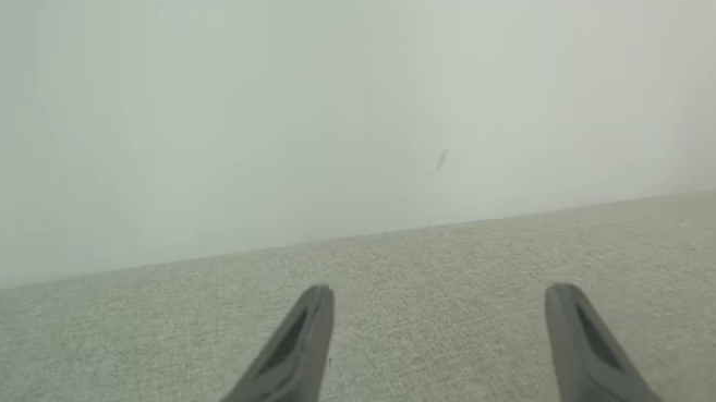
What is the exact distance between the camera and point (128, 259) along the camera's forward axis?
16.39 inches

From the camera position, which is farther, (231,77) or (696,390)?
(231,77)

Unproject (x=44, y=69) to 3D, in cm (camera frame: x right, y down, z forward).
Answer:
(-19.9, -8.2, 37.8)

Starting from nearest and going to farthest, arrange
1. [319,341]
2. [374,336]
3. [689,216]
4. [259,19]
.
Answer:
[319,341] < [374,336] < [689,216] < [259,19]

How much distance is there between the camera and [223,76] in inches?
15.99

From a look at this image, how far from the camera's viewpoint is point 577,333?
0.09 metres

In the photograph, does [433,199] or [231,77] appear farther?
[433,199]

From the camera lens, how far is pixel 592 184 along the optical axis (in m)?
0.51

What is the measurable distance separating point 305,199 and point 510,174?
0.625 feet

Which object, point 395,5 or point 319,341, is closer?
point 319,341

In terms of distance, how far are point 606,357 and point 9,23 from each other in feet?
1.33

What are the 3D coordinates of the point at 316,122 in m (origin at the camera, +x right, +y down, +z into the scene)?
(-0.031, -0.059, 0.431)

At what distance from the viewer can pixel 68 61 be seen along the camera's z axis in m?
0.38

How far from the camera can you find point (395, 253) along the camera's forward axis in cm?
25.7

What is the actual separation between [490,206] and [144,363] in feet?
1.22

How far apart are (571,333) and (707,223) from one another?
0.820 feet

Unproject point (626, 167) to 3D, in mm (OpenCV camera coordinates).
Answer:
(274, -37, 519)

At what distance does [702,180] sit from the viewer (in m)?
0.55

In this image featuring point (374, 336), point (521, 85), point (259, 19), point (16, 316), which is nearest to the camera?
point (374, 336)

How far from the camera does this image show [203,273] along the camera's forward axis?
244 mm

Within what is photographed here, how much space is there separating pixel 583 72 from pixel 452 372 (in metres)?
0.41

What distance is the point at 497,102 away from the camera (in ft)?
1.53

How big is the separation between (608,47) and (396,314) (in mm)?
403
